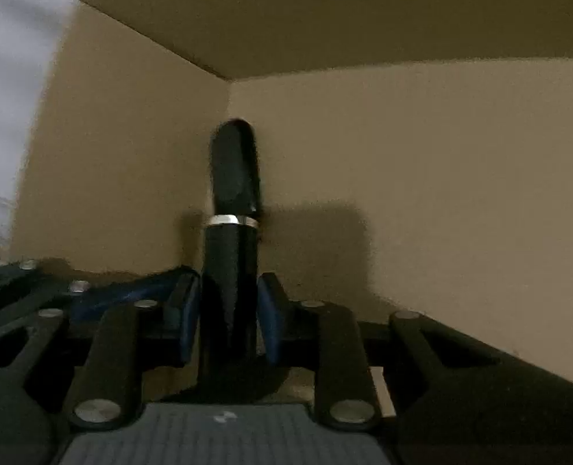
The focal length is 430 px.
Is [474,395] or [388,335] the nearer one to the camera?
[474,395]

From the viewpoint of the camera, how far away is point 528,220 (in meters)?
0.175

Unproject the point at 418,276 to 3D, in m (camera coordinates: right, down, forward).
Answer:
(0.064, 0.022, 0.202)

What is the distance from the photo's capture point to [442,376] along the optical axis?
0.071m

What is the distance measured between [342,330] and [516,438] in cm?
4.5

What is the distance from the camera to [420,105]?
0.689 ft

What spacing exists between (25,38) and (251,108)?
97.5cm

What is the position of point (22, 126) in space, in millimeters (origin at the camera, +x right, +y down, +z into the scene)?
(-675, -268, 942)

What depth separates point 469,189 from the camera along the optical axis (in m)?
0.193

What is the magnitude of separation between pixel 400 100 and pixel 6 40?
1.060 meters

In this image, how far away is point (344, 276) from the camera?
223 millimetres

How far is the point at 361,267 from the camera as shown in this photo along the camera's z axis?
0.219 meters

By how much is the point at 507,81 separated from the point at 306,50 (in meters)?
0.111

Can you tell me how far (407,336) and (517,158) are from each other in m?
0.137

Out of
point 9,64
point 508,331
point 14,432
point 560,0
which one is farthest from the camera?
point 9,64

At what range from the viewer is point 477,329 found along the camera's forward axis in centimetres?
18.2

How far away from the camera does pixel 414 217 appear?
207 mm

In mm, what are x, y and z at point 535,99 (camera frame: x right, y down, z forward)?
(122, -60, 177)

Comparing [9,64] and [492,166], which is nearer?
[492,166]

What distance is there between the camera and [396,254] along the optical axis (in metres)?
0.209

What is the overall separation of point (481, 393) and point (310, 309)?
0.160 feet

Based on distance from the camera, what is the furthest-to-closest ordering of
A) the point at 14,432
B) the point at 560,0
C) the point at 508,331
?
the point at 508,331 → the point at 560,0 → the point at 14,432

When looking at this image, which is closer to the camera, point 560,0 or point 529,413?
point 529,413
